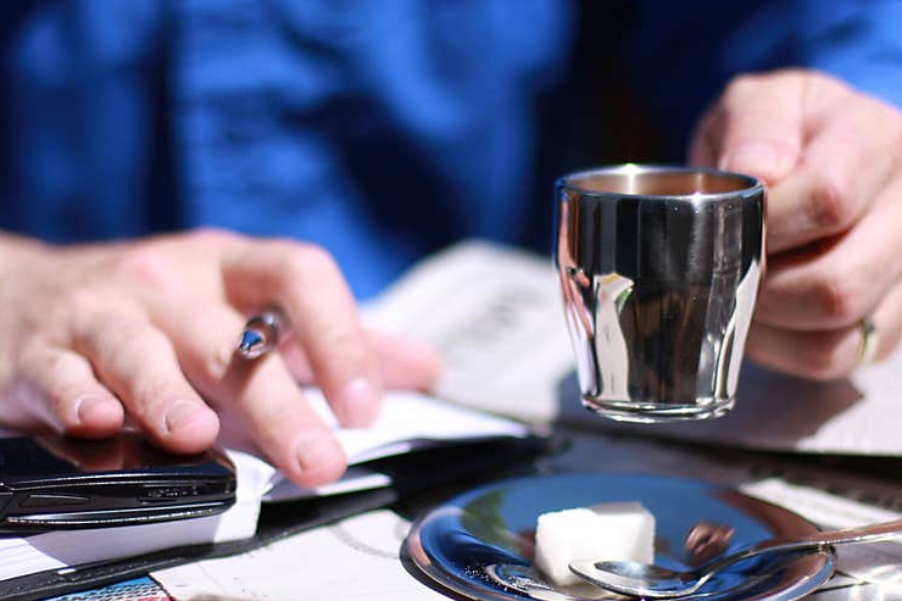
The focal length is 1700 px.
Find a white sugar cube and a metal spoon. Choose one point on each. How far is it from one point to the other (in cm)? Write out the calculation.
White sugar cube: pixel (591, 538), depth: about 43.2 cm
Metal spoon: pixel (710, 568), depth: about 43.3 cm
Gap across the image: about 3.1 cm
Depth gap = 43.3 - 43.2 = 0.1 cm
Total distance = sqrt(gap across the image^2 + depth gap^2) = sqrt(3.1^2 + 0.1^2) = 3.1 cm
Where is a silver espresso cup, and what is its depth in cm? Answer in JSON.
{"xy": [658, 287], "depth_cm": 41.2}
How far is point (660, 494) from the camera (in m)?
0.486
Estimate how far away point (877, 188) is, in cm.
51.6
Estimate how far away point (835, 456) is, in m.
0.558
